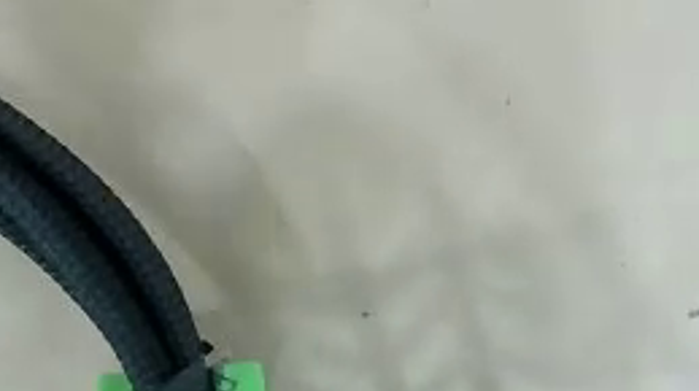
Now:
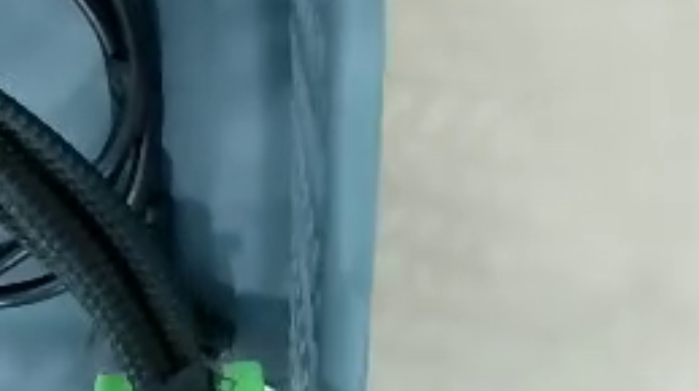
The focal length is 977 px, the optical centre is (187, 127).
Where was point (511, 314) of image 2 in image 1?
out of view
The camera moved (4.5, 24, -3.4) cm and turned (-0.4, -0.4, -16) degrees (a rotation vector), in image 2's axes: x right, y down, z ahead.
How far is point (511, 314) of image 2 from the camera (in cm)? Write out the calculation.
In image 1: out of view, so can't triangulate
Depth by eye ≈ 28.8 cm
